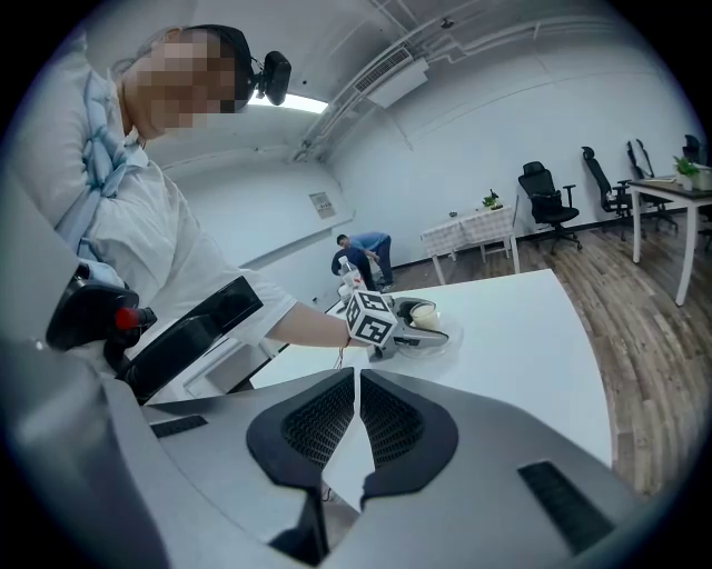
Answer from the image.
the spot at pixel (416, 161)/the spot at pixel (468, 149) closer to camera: The spot at pixel (468, 149).
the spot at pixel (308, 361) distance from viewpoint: 0.50 m.
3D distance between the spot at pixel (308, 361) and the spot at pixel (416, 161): 3.23 m.
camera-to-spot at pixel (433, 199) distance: 2.55 m.
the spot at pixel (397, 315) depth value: 0.35 m.
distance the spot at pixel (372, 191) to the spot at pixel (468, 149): 1.89 m.
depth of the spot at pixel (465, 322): 0.35 m.
